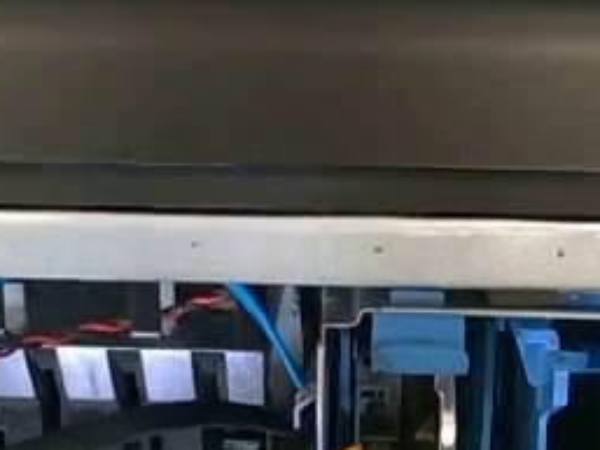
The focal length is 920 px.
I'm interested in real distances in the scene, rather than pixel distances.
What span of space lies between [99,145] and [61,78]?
0.037ft

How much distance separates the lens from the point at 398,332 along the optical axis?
0.521ft

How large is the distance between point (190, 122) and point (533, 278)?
2.27 inches

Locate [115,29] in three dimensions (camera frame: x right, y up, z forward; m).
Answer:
(-0.027, 0.029, 0.138)

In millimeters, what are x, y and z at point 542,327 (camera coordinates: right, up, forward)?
(47, -20, 176)

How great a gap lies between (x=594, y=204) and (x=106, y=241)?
75mm

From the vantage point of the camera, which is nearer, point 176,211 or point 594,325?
point 176,211

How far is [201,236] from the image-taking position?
143 mm

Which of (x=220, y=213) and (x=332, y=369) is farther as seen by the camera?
(x=332, y=369)

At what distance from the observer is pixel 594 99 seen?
136mm

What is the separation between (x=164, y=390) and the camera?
228 millimetres

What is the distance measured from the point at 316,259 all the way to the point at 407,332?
0.026 meters

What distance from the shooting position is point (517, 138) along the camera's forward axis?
5.40 inches

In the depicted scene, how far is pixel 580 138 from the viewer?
0.449 feet

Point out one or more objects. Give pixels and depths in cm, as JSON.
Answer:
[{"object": "disk", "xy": [409, 441], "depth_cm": 16.9}]

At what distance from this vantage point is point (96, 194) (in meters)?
0.142

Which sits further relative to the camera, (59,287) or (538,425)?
(59,287)

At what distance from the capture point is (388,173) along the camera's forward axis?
0.459 feet
